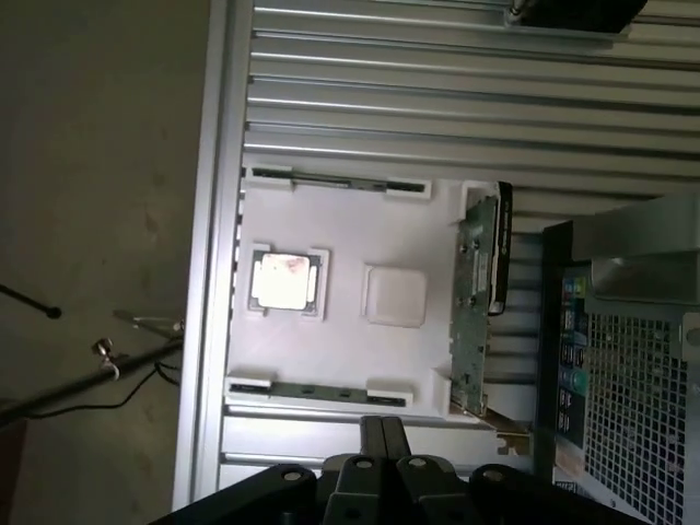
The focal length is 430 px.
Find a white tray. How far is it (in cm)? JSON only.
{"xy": [338, 350], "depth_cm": 35.0}
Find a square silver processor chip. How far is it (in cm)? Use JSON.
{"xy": [286, 282], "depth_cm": 33.8}
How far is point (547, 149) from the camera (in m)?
0.366
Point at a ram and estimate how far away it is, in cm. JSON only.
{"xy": [316, 392], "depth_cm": 33.7}
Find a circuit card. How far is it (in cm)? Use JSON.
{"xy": [477, 295], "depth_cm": 29.4}
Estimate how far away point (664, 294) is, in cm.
23.2
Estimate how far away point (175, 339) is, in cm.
76.2
